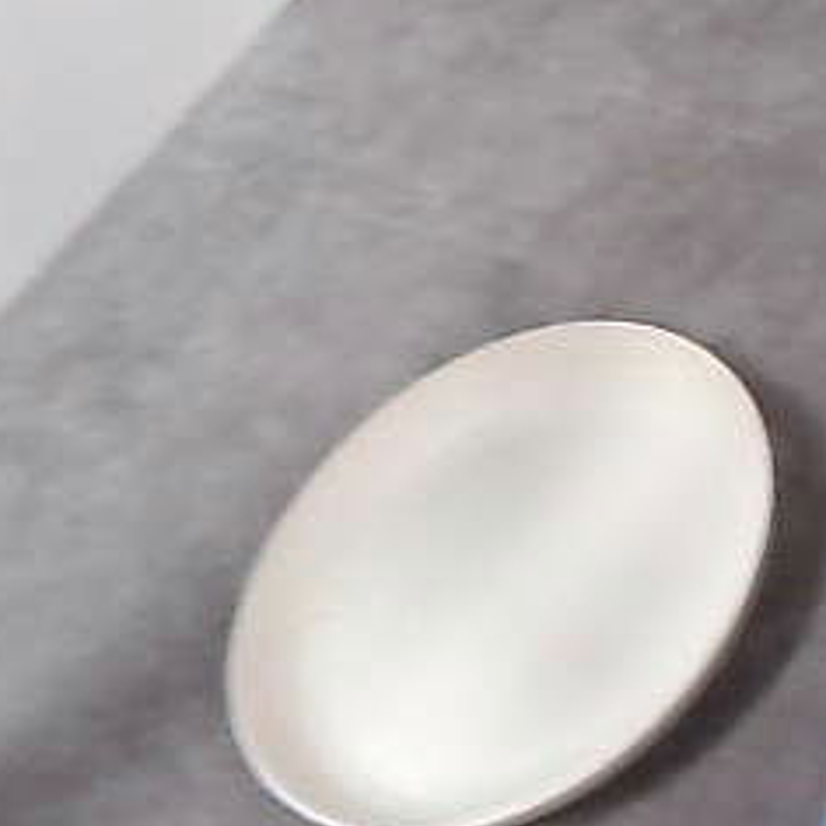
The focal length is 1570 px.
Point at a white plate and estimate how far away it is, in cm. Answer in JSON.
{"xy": [505, 582], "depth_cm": 52.7}
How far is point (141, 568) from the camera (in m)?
0.634
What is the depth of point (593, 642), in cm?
48.6
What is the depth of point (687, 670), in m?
0.459
